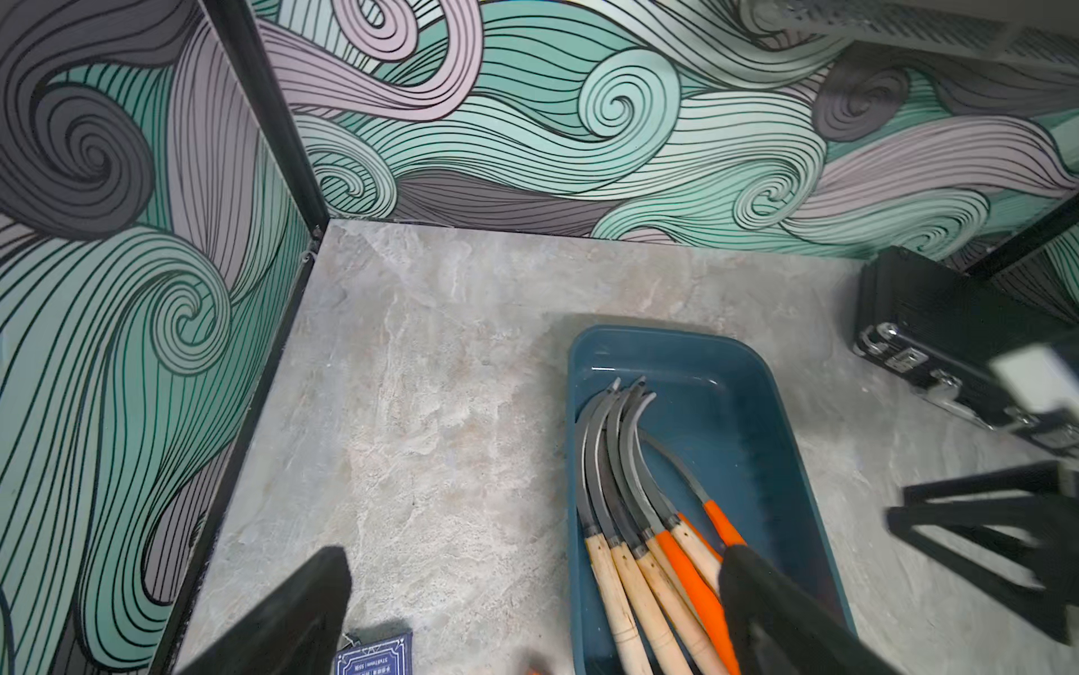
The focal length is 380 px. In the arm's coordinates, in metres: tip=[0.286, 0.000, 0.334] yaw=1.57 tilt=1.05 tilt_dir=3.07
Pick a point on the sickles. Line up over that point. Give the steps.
Sickles: at (642, 527)
Where the gripper would land: (498, 590)
Offset right in the image ~ 0.150 m
Offset up in the image ~ 0.053 m
Image right, in the arm's axes = (cos(yaw), sin(yaw)) = (cos(1.57), sin(1.57)) = (0.001, 1.000)
Image up, in the arm's axes = (-sin(yaw), cos(yaw)) = (-1.000, 0.001)
Move = offset right * image right + offset up * image up = 0.150 * (0.001, 1.000) + 0.053 * (-1.000, 0.001) = (-0.053, 0.150) m
Target = tip + move = (0.286, 0.000) + (-0.053, 0.150) = (0.233, 0.150) m
Length of the move = sqrt((-0.053)**2 + 0.150**2) = 0.159 m
Already lined up (within 0.02 m)? 0.159 >= 0.02, so no
